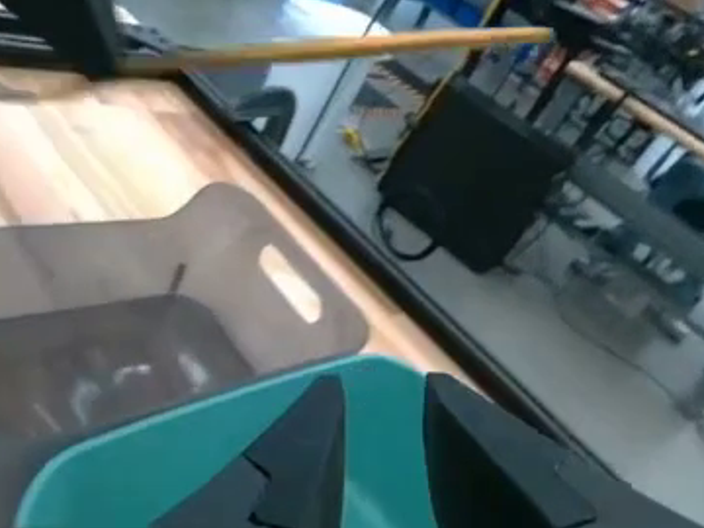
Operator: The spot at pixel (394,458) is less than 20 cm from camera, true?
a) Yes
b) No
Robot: b
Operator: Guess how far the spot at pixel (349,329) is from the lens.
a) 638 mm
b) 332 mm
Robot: b
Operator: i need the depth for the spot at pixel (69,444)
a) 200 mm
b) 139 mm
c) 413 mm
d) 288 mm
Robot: a
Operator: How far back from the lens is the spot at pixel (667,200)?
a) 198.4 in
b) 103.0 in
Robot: b
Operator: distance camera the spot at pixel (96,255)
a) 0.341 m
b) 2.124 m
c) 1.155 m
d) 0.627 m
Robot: a
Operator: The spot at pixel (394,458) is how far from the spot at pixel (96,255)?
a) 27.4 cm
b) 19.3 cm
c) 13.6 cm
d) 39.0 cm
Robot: b
